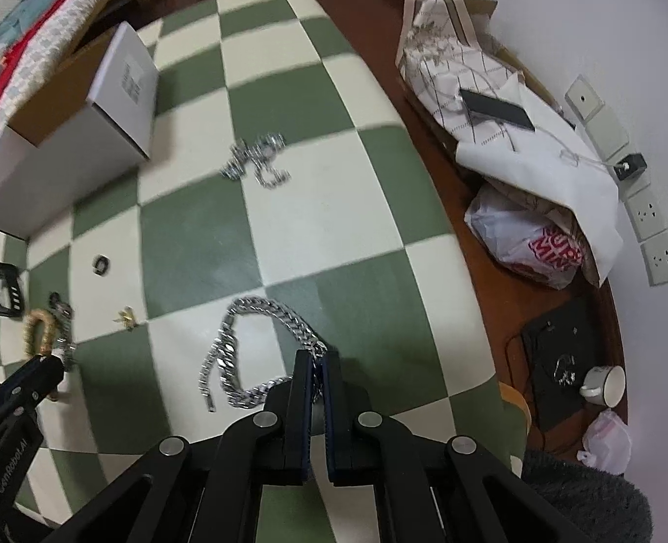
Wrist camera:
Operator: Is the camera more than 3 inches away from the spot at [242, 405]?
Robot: yes
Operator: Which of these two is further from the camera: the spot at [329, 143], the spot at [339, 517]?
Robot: the spot at [329, 143]
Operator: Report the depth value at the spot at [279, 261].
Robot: about 6.1 inches
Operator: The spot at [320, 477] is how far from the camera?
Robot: about 5.1 inches
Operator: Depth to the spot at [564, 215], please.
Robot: about 14.6 inches
